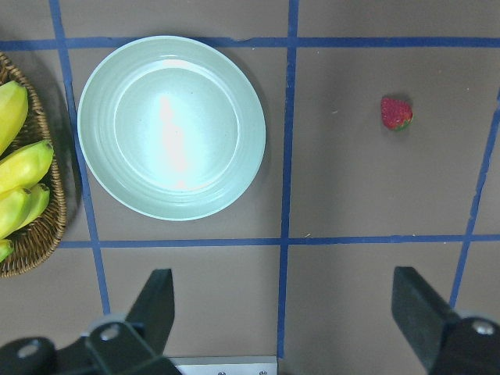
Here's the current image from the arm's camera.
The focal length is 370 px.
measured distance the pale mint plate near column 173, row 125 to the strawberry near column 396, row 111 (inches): 9
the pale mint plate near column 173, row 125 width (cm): 20
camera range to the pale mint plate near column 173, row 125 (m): 0.40
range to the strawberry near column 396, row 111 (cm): 39
